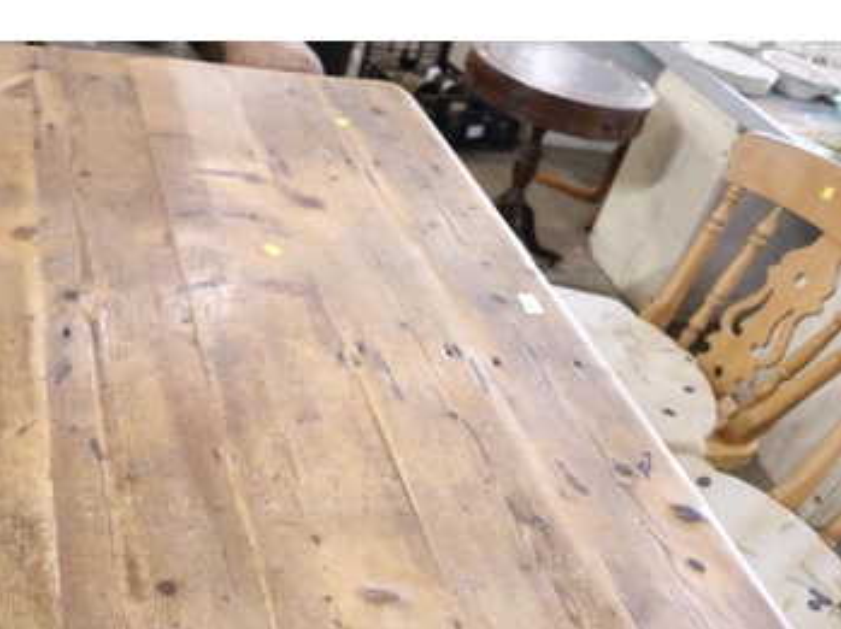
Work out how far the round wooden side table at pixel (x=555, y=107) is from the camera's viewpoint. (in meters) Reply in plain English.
Approximately 2.87 meters.
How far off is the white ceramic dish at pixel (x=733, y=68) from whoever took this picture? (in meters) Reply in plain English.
Roughly 2.89 meters from the viewpoint.
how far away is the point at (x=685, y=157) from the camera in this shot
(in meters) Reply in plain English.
The depth is 3.01 meters.
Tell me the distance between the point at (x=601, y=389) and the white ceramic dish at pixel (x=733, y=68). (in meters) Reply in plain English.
Around 1.72 meters, point to point.
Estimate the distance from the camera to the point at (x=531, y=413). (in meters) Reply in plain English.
That's 1.48 meters.
